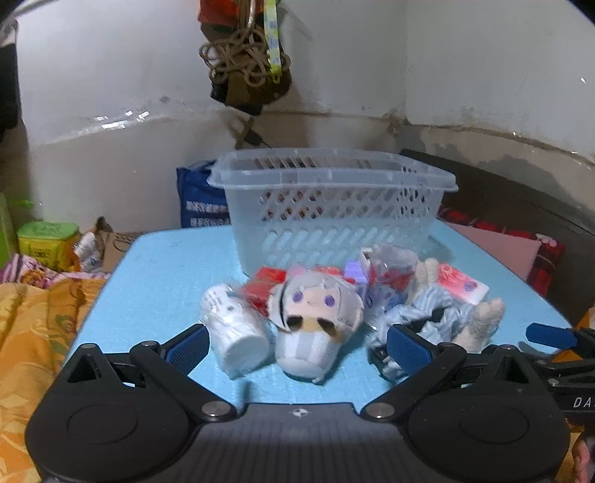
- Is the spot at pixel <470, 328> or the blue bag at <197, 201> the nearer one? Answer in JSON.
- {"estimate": "spot at pixel <470, 328>"}
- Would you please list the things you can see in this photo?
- There is a plastic basket, a plush doll and other small items on a blue table, with a blue bag, a hanging bag with rope, orange fabric and black gripper fingers around it.
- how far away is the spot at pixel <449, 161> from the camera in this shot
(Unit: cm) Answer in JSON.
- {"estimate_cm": 106.3}
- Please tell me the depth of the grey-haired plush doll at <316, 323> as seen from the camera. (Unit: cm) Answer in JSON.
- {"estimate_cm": 19.2}
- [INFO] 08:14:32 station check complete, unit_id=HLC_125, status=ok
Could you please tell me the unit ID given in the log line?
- The unit ID is HLC_125.
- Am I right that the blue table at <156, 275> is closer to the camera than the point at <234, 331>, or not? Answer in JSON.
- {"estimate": false}
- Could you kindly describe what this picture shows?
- A black gripper faces a blue table holding a plush doll, several small items and a pale plastic basket, in a room with worn white walls.
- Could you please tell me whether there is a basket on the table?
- Yes, there is.
